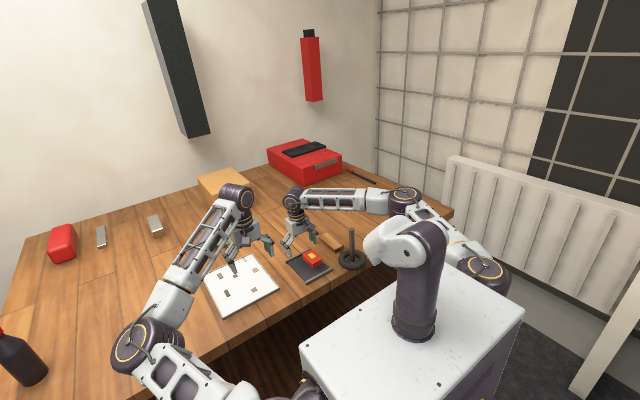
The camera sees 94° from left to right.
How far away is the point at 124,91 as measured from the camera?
174.9cm

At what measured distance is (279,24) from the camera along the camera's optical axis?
2.11m

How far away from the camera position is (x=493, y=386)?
0.57 m

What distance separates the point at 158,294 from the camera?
0.66m

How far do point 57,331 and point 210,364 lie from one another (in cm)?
72.8

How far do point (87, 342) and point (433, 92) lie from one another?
2529mm

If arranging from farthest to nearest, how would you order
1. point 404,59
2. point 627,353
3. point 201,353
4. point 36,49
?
point 404,59 > point 627,353 > point 36,49 > point 201,353

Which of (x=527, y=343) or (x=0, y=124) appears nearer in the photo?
(x=0, y=124)

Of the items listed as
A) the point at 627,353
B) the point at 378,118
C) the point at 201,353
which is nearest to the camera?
the point at 201,353

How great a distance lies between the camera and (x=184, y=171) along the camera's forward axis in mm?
2113

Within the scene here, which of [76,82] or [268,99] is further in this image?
[268,99]

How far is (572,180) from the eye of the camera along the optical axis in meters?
1.79

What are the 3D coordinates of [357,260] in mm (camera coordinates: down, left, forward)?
(254, -158, 1257)

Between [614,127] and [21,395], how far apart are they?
268.3cm

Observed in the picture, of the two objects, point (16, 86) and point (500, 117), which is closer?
point (16, 86)

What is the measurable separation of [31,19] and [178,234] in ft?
4.08

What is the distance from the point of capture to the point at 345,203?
40.81 inches

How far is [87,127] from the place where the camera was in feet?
5.62

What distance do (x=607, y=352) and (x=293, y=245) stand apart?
4.836 feet

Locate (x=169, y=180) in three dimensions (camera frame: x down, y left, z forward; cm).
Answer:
(-13.6, 104.6, 207.7)

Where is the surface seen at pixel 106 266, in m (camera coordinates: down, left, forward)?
(0.302, 0.969, 1.356)

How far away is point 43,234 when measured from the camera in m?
1.64

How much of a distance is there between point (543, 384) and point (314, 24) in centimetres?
268.4
